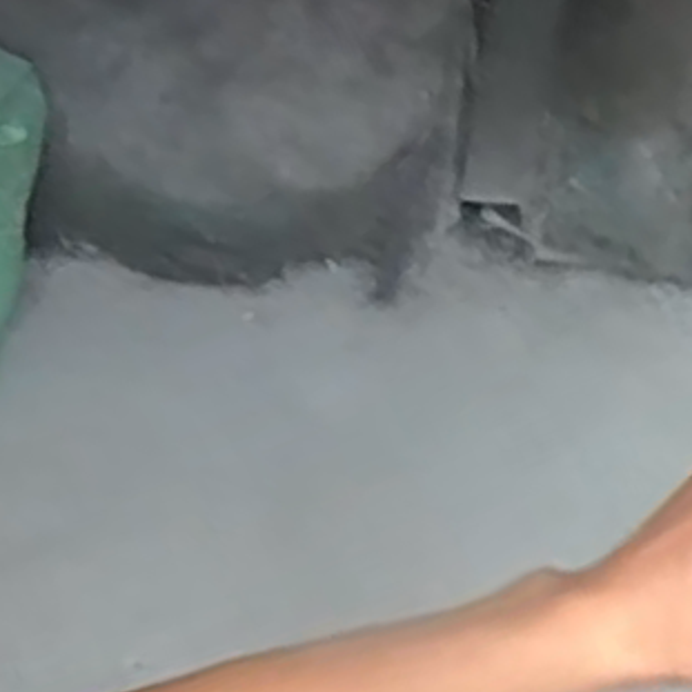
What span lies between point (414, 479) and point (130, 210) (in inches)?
21.75

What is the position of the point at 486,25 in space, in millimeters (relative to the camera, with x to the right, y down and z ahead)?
(171, -392, 1745)

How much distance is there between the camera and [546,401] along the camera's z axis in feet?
6.455

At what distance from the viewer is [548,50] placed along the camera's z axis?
1754 millimetres

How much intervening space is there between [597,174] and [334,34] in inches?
15.21

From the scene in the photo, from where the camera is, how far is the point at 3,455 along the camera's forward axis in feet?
6.207

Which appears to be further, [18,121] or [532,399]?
[532,399]

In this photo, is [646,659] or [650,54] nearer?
[646,659]

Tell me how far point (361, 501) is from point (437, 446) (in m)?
0.129

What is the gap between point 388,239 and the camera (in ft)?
6.450

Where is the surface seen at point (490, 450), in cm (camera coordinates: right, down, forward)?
(19.8, 14.4, 195.7)

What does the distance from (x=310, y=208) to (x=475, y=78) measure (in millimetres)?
304

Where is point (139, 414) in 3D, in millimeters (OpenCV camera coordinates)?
(-287, 96, 1938)

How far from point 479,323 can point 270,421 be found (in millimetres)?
323

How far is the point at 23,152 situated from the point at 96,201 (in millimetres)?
226

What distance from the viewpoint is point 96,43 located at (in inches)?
70.77

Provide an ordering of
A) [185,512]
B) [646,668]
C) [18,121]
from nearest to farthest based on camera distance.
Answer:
[646,668] → [18,121] → [185,512]

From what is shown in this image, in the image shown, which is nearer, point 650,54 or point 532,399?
point 650,54

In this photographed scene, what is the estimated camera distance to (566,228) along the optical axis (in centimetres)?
191.1

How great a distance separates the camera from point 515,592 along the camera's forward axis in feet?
1.688

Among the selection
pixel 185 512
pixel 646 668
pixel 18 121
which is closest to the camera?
pixel 646 668

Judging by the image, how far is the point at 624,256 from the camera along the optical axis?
1.946m

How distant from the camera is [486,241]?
1.971 meters
